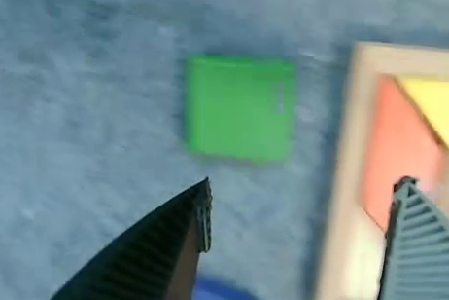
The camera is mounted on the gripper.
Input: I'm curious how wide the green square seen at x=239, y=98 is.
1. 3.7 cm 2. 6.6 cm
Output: 1
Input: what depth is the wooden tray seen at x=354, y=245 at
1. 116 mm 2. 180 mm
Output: 2
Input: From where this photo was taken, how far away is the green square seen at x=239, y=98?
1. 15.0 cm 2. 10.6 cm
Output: 1
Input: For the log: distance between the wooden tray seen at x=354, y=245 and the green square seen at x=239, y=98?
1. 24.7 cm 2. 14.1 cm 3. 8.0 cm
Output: 3
